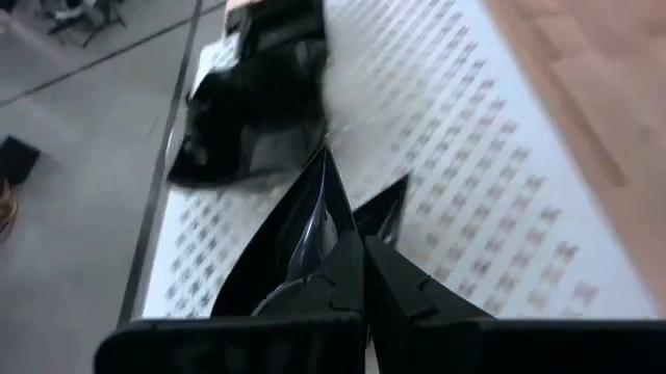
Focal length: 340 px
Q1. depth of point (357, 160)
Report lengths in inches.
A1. approximately 7.4 inches

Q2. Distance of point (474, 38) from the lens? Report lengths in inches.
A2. approximately 7.9 inches

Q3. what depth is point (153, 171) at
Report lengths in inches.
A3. approximately 73.0 inches

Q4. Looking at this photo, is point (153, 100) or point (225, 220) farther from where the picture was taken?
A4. point (153, 100)

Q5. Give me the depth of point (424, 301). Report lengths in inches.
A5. approximately 2.5 inches

